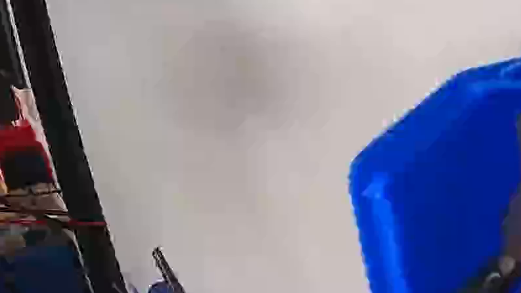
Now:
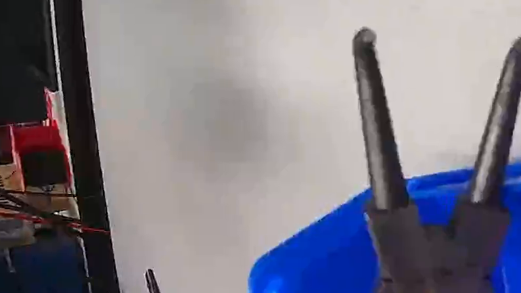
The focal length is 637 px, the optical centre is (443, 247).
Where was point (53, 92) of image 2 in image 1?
[21, 89]
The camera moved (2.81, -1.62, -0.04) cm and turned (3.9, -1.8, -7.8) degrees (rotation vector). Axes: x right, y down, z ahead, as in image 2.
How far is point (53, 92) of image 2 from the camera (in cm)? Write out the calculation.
Match in image 1: (21, 89)
Lens distortion: too large to triangulate
Depth ≈ 86.6 cm
